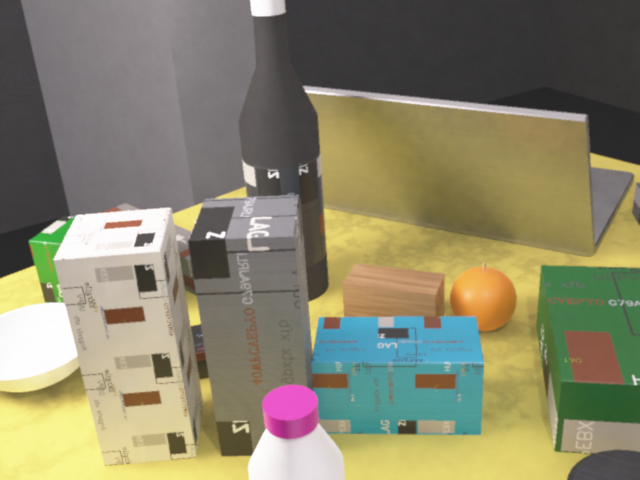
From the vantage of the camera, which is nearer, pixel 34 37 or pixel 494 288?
pixel 494 288

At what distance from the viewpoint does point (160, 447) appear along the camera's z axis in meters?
0.59

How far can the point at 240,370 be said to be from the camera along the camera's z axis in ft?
1.84

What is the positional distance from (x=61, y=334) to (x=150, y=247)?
0.908 ft

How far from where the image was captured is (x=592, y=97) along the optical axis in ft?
13.14

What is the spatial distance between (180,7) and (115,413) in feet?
3.62

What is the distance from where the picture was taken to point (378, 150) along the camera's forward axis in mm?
838

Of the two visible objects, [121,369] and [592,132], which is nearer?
[121,369]

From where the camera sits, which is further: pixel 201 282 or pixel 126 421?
pixel 126 421

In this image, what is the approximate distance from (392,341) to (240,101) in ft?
3.79

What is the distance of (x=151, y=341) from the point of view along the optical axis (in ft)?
1.80

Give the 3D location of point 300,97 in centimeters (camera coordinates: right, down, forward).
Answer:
(-1.8, -13.1, 71.7)

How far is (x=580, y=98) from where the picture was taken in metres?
4.04

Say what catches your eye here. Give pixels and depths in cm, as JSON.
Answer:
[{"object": "bowl", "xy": [35, 347], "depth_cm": 74.3}, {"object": "bottle", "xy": [284, 137], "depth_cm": 71.1}]

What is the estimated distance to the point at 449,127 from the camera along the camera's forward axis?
2.477 ft

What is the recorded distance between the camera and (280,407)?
1.378 ft

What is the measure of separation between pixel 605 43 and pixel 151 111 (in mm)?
2884

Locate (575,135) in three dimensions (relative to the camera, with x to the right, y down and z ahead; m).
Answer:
(0.227, -0.093, 0.691)
